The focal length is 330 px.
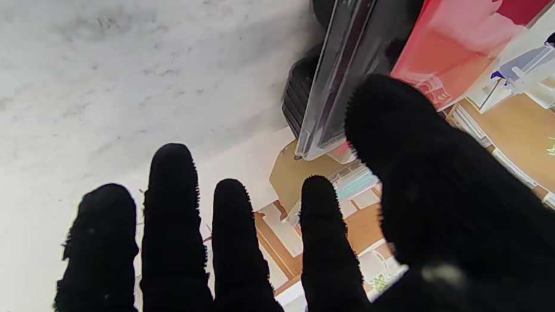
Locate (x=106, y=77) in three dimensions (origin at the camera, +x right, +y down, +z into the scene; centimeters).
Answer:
(-7.1, -3.2, 13.2)

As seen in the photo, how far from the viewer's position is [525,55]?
462 mm

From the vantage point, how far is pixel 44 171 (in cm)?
15.6

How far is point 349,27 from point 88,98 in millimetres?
114

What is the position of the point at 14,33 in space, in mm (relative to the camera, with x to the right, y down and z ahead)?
(-83, -39, 99)

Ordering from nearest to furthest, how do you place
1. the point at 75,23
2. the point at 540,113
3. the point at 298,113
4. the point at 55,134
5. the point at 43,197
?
the point at 75,23 < the point at 55,134 < the point at 43,197 < the point at 298,113 < the point at 540,113

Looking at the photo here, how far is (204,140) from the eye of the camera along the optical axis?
0.219 meters

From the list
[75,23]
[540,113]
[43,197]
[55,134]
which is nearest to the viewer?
[75,23]

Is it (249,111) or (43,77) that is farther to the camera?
(249,111)

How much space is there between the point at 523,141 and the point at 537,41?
358mm

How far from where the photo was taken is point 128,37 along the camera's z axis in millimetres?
123

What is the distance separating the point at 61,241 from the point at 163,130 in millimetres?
116

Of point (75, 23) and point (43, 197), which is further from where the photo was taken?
point (43, 197)

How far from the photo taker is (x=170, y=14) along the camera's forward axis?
12.5 centimetres

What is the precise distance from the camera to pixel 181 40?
0.139m

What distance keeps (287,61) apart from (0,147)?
0.486 ft

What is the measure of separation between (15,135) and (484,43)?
0.757ft

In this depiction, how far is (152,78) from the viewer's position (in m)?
0.147

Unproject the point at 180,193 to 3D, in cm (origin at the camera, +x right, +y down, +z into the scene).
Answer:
(-3.3, 1.3, 10.9)

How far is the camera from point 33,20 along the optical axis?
99 mm

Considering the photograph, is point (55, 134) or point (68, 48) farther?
point (55, 134)

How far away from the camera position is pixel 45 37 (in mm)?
105

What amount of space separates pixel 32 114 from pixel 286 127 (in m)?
0.188
